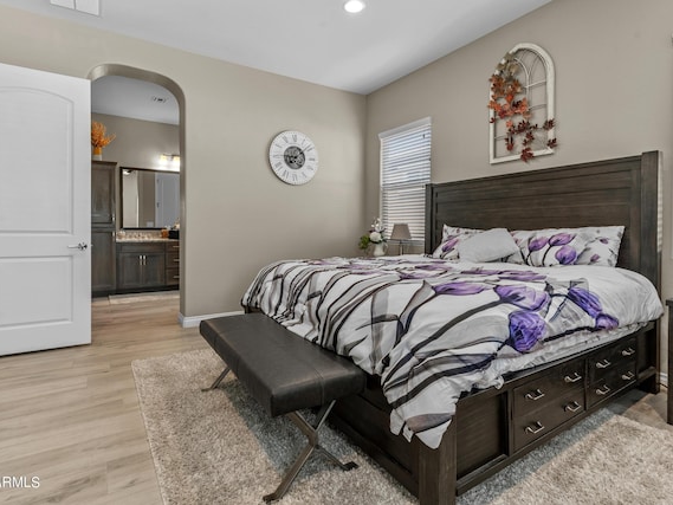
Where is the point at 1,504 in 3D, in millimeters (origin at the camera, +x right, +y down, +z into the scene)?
(-1255, 945, 1434)

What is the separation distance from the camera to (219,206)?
4.20 metres

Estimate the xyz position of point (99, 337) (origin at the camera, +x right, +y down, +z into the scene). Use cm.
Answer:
(-225, 81, 365)

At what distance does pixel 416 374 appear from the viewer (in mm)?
1382

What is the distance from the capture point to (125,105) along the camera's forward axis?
5.73 metres

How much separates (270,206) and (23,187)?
7.44ft

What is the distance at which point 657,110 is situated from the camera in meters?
2.59

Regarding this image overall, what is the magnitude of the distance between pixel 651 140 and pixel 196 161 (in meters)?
3.87

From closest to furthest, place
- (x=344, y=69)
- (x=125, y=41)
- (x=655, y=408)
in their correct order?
(x=655, y=408)
(x=125, y=41)
(x=344, y=69)

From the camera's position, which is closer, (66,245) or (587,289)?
(587,289)

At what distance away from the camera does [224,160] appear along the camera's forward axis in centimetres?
421

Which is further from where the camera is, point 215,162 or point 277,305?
point 215,162

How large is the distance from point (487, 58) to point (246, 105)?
2.55 meters

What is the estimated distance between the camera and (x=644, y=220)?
2547mm

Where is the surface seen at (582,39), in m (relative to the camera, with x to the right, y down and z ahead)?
(1.89, -1.63, 2.97)

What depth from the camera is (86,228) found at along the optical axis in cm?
334

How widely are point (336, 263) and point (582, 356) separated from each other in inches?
62.9

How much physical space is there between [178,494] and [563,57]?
383 cm

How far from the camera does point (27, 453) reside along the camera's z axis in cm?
176

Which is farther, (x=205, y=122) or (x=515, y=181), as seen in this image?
(x=205, y=122)

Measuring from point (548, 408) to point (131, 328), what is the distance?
12.6 ft

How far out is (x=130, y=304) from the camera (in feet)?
17.2

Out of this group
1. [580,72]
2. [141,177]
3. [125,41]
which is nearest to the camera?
[580,72]
